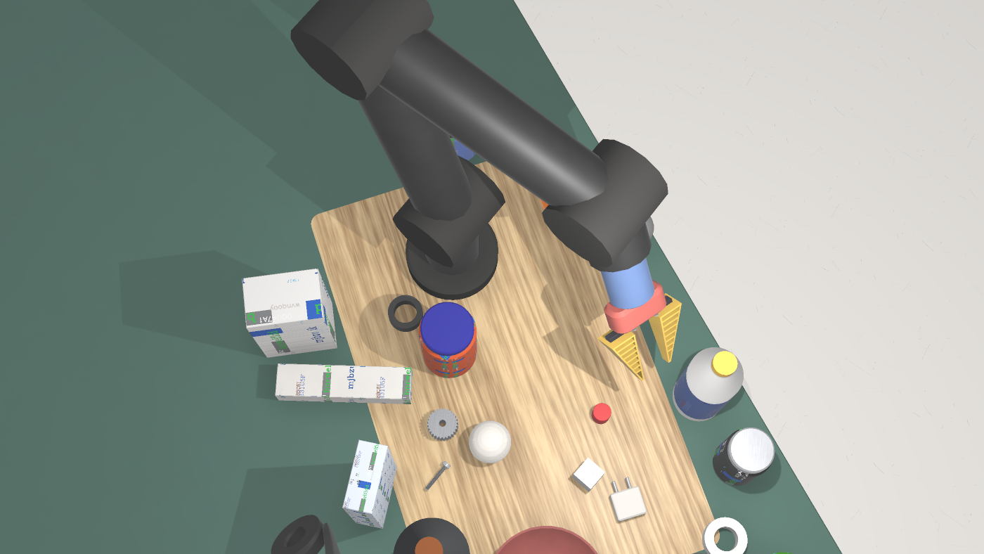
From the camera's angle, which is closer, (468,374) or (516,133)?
(516,133)

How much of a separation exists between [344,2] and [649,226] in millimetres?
668

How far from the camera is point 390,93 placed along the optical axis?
1.29m

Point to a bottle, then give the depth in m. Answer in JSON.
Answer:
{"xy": [708, 384], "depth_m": 1.560}

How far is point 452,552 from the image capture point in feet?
4.57

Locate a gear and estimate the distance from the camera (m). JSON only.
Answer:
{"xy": [440, 419], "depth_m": 1.685}

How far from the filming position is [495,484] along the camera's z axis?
168.2 cm

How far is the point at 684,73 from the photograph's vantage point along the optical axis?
2.62 metres

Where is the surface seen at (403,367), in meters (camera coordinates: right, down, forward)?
(-0.119, 0.122, 1.693)

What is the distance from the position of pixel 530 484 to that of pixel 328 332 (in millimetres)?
339

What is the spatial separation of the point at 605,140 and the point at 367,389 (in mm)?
505

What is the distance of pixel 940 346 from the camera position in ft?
8.06

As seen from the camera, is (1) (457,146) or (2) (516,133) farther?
(1) (457,146)

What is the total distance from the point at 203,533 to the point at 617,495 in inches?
21.76

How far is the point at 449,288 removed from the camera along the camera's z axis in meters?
1.73

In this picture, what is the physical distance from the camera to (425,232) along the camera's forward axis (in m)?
1.53

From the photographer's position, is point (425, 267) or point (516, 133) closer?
point (516, 133)

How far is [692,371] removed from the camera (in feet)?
5.18

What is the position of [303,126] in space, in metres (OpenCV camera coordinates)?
(-0.277, -0.220, 1.833)
